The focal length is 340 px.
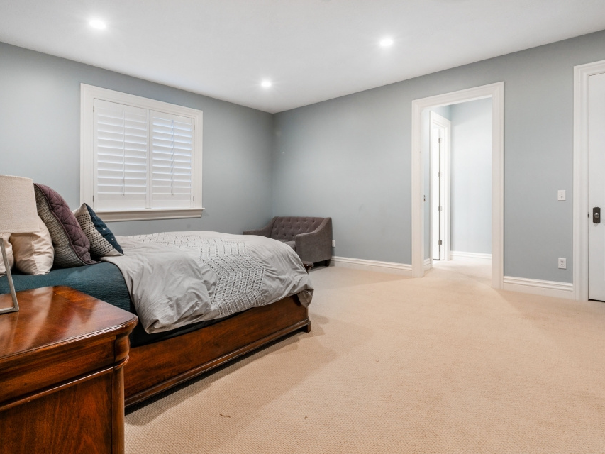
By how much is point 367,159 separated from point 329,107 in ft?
3.73

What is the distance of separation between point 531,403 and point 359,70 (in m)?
3.79

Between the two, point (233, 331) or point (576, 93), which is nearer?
point (233, 331)

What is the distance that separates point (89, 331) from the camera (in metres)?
0.89

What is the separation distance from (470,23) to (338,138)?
2463mm

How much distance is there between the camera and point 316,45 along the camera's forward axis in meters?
3.51

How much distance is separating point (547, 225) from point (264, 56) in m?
3.55

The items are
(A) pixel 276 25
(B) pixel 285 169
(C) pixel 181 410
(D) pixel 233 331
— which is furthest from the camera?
(B) pixel 285 169

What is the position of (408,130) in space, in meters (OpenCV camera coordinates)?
(1.42, -1.29, 4.54)

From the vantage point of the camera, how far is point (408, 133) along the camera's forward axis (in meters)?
4.54

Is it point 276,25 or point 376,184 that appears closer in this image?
point 276,25

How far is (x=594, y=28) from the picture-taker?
3.18 meters

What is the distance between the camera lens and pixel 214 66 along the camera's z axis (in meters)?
4.00

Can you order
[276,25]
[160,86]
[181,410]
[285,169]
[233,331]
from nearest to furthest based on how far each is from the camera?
[181,410] → [233,331] → [276,25] → [160,86] → [285,169]

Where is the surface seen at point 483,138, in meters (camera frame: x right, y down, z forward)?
(3.08, -1.51, 5.75)

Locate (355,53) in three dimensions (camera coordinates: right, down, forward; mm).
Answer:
(581, -1894, 3686)

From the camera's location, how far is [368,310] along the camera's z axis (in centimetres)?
314

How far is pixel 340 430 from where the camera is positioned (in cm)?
148

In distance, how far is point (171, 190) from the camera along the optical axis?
15.5 ft

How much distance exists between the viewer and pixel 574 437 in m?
1.42

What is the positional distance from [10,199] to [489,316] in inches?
129

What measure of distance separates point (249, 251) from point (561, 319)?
2.67 m

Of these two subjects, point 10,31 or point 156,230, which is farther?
point 156,230
